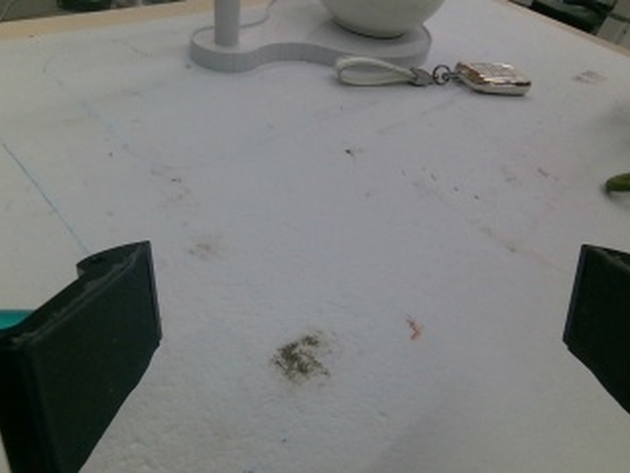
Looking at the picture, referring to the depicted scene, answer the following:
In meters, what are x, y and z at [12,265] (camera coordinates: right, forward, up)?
(-0.134, 0.190, -0.013)

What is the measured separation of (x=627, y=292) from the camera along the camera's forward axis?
0.078 m

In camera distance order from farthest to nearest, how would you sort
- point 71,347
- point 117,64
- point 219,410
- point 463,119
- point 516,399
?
point 463,119
point 117,64
point 516,399
point 219,410
point 71,347

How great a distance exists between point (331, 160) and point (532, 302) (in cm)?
14.6

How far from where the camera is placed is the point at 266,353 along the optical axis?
179 mm

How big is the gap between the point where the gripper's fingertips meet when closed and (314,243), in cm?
11.5

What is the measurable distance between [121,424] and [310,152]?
0.192 meters

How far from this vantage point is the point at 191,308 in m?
0.189

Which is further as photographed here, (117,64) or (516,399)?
(117,64)

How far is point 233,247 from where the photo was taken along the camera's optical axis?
217mm

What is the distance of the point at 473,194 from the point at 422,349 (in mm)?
132

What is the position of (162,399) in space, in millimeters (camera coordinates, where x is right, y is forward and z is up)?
(-57, 160, -61)

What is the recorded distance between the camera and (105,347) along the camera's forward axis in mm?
72

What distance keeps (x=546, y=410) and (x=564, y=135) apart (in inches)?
10.64

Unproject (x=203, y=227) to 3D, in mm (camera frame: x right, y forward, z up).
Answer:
(-58, 223, 5)

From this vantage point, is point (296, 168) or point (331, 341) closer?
point (331, 341)

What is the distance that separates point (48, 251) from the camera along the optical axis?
19.8 centimetres

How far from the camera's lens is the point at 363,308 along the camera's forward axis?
0.203 meters

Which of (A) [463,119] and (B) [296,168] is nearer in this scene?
(B) [296,168]

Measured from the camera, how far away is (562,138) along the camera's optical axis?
1.171 ft

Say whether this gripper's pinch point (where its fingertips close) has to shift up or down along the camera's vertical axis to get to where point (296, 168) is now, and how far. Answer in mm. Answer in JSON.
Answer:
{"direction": "up", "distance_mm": 50}

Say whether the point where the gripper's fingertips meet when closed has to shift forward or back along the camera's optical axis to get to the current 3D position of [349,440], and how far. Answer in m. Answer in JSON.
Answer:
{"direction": "forward", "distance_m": 0.046}

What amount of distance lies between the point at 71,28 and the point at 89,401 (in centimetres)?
39.0

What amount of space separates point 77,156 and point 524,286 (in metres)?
0.261

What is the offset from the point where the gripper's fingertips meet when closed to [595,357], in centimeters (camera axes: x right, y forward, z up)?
(4.6, -2.8, -1.7)

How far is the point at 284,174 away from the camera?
265mm

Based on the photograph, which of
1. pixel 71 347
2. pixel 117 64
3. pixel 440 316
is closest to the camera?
pixel 71 347
